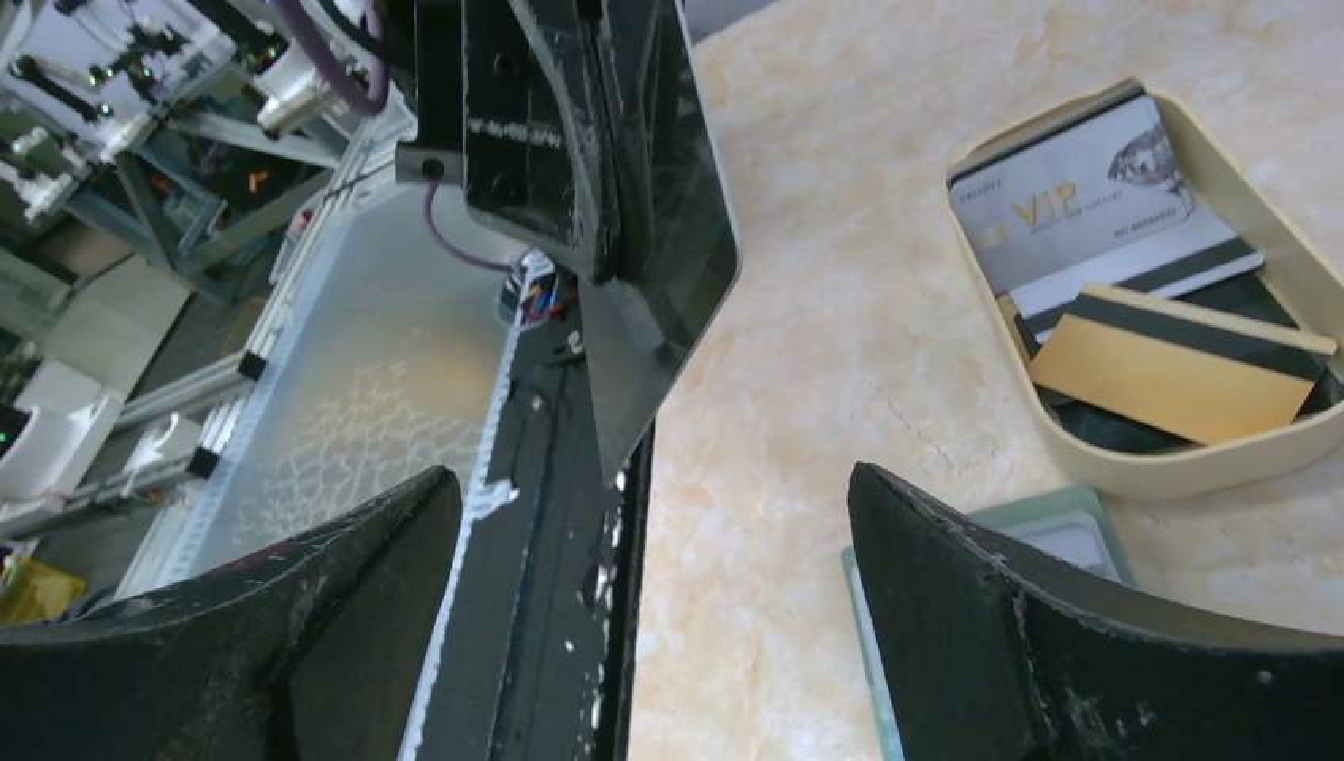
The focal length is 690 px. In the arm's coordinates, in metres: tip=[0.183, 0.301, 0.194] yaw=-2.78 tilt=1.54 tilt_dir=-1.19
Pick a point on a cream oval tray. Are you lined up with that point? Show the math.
Cream oval tray: pixel (1205, 471)
Where the gripper would land, going straight down: (881, 681)
Gap right in the picture ≈ 0.127 m
Gap up in the picture ≈ 0.041 m
Picture right, in the arm's axes = (cos(yaw), sin(yaw)) = (cos(-2.78), sin(-2.78)) = (-0.935, -0.354)
Picture up, in the arm's axes = (-sin(yaw), cos(yaw)) = (0.354, -0.935)
Move = gap right × picture right + gap up × picture up = 0.127 × (-0.935, -0.354) + 0.041 × (0.354, -0.935) = (-0.104, -0.083) m
Goal = tip + move = (0.183, 0.301) + (-0.104, -0.083) = (0.079, 0.218) m
Length of the move = √((-0.104)² + (-0.083)²) = 0.133 m
Lined up (within 0.02 m)? 0.133 ≥ 0.02, so no
